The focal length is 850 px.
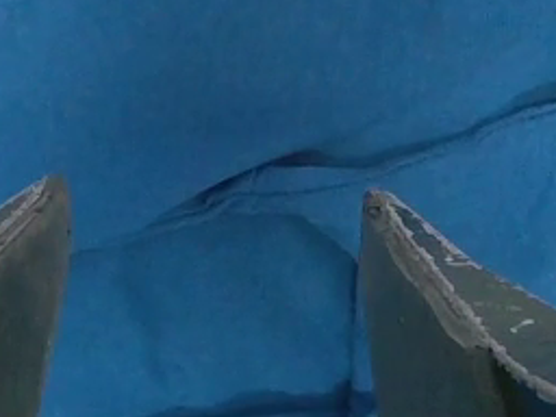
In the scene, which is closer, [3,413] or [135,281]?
[3,413]

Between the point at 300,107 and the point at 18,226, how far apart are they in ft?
0.48

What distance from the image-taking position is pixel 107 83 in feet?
0.77

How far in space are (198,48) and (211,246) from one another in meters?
0.06

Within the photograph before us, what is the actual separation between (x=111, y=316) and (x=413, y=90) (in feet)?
0.38

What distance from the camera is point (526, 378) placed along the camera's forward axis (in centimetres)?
7.3

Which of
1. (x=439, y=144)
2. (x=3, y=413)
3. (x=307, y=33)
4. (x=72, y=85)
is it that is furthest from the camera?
(x=439, y=144)

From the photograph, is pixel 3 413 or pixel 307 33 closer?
pixel 3 413

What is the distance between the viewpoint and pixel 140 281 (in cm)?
25.7

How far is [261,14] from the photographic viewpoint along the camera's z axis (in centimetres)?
24.5

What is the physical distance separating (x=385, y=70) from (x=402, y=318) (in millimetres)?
162

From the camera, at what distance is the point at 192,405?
275 mm

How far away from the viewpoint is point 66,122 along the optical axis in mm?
232

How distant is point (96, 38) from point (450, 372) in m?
0.17

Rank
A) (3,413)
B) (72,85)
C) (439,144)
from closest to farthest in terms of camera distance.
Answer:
(3,413) → (72,85) → (439,144)

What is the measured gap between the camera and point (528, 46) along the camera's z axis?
280mm

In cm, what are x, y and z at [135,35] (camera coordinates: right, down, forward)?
(-4.0, -4.8, 23.4)

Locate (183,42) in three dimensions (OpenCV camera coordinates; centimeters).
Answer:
(-2.7, -4.7, 23.9)

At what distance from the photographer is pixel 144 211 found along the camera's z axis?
0.24m

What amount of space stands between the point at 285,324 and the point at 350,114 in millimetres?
72

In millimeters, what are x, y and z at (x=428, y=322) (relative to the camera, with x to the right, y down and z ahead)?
(17, 12, 97)

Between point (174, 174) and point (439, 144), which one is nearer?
point (174, 174)

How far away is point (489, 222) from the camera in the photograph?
28.3 centimetres
